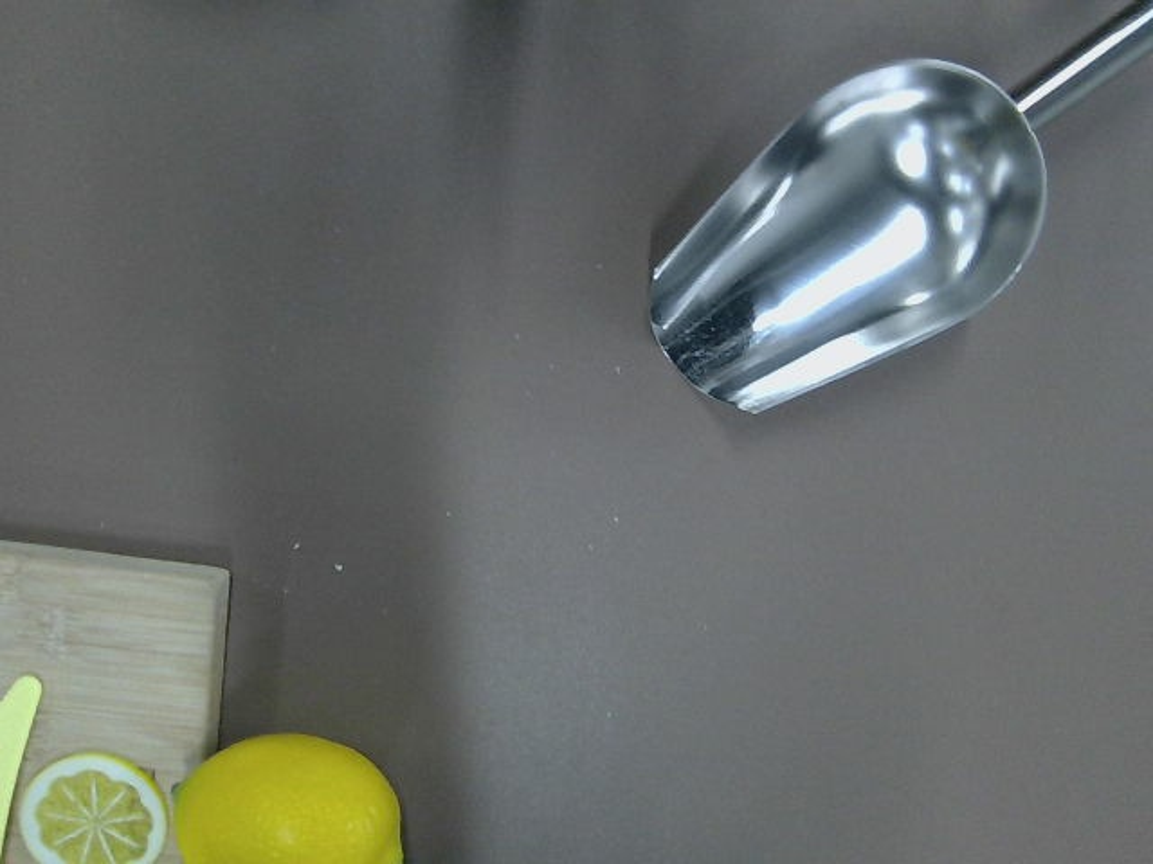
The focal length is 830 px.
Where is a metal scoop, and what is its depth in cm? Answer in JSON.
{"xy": [847, 224], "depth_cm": 31.7}
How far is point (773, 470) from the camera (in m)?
0.350
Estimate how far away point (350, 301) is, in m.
0.337
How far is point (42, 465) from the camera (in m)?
0.343
